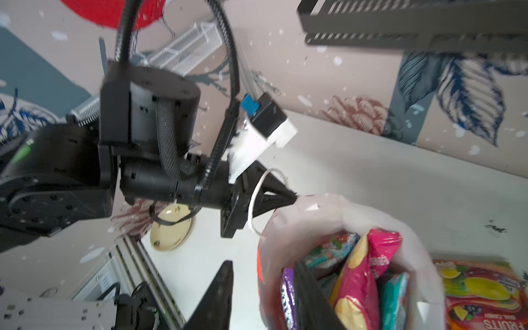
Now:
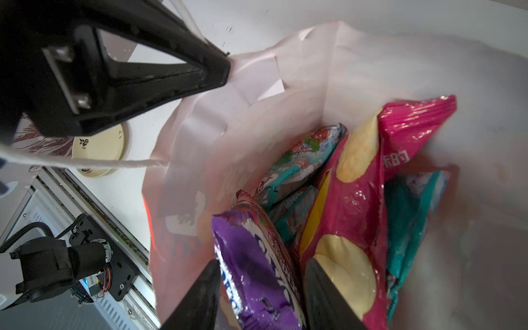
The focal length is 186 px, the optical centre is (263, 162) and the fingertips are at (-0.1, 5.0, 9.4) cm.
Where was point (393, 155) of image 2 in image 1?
[379, 258]
